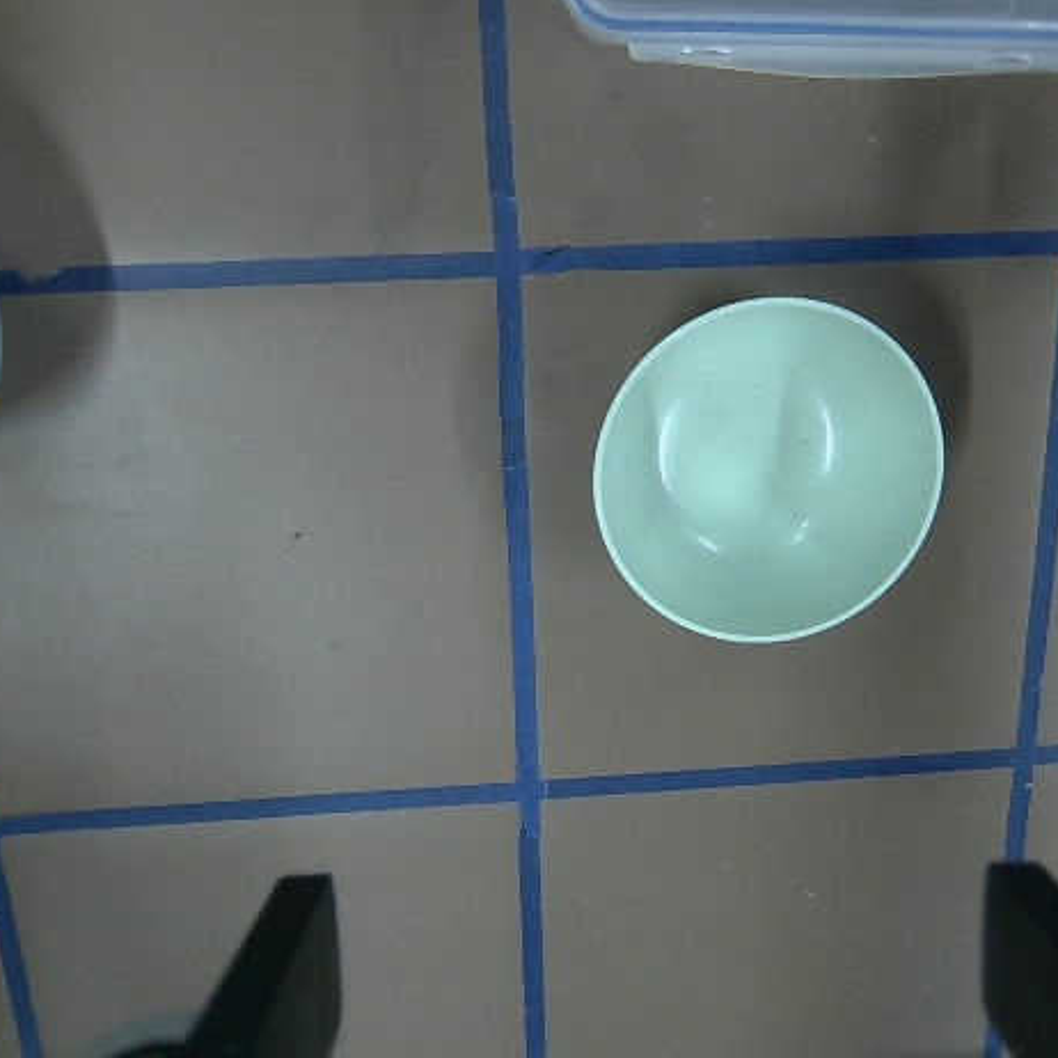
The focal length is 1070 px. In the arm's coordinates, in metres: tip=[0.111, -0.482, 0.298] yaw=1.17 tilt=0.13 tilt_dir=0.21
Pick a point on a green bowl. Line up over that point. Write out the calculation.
Green bowl: pixel (770, 440)
Going straight down, the gripper lands at: (551, 493)
Error right in the picture: about 0.093 m
Error up in the picture: about 0.021 m
Picture right, in the arm's axes = (cos(yaw), sin(yaw)) = (cos(1.17), sin(1.17)) = (0.390, 0.921)
Picture up, in the arm's axes = (-sin(yaw), cos(yaw)) = (-0.921, 0.390)
Move = error right * picture right + error up * picture up = 0.093 * (0.390, 0.921) + 0.021 * (-0.921, 0.390) = (0.017, 0.094) m
New position = tip + move = (0.111, -0.482) + (0.017, 0.094) = (0.128, -0.388) m
Length of the move = sqrt(0.017^2 + 0.094^2) = 0.096 m
Lined up before moving (within 0.02 m)? 0.096 >= 0.02, so no
